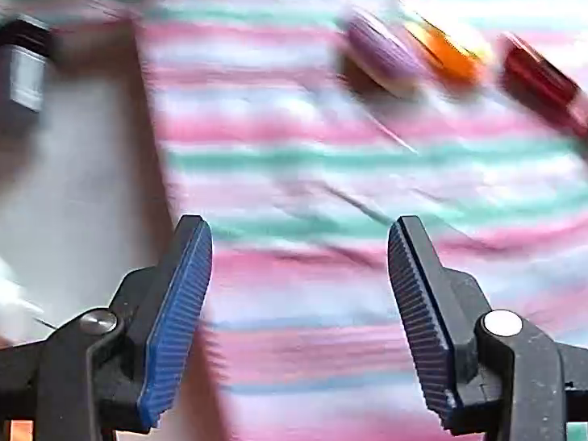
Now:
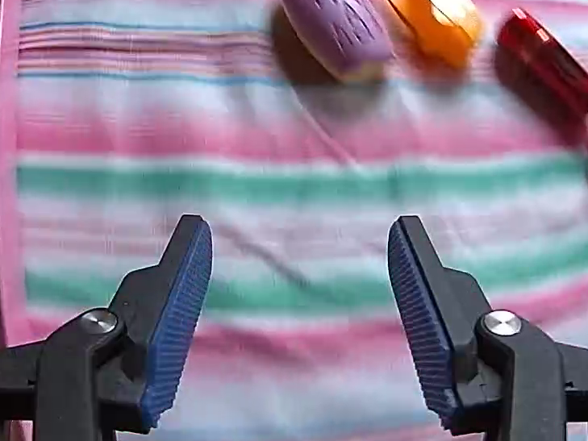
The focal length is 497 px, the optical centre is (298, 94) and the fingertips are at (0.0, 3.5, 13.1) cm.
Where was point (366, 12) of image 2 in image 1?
[403, 45]
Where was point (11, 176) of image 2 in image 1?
[165, 160]
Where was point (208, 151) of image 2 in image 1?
[303, 140]
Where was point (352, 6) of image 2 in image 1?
[392, 41]
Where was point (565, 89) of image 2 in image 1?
[555, 93]
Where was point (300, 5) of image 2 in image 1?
[357, 41]
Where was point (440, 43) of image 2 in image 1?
[457, 65]
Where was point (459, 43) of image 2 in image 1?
[471, 65]
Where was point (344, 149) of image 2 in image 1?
[396, 136]
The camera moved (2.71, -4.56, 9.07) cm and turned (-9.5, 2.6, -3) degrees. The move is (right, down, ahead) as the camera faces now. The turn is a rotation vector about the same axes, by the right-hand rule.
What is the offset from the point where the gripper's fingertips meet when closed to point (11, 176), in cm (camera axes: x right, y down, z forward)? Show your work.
Match in image 1: (165, 160)
Lens distortion: too large to triangulate
Depth ~ 17.2 cm
Right of the camera ~ -11.4 cm
Down from the camera ~ 3.3 cm
From the fingertips = (right, down, depth) - fingertips = (-11.4, 3.3, 17.2) - (0.0, 3.5, 13.1) = (-11.4, -0.2, 4.1) cm
If I closed now, would that point be between the fingertips? no
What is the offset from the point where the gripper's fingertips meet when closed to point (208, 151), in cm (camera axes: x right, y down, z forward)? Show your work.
Match in image 1: (303, 140)
Lens distortion: small
Corrected for the turn = (303, 140) rotated by (9.5, -2.6, 3) degrees = (280, 57)
Parallax in y = 57 - 151 = -94 px
Pixels from centre = 57 - 94 = -37 px
Depth = (focal length * move down - pixels from centre * move ahead) / parallax = (497 * (-4.56) - (-37) * 9.07) / (-94) = (-2266.32 - (-335.59)) / (-94) = -1930.73 / (-94) = 20.5 cm
Right of the camera = (x - centre x) * depth / focal length = (208 - 298) * 20.5 / 497 = -3.7 cm
Down from the camera = (y - centre y) * depth / focal length = (151 - 94) * 20.5 / 497 = 2.4 cm
From the fingertips = (right, down, depth) - fingertips = (-3.7, 2.4, 20.5) - (0.0, 3.5, 13.1) = (-3.7, -1.1, 7.4) cm
If I closed now, would that point be between the fingertips? no
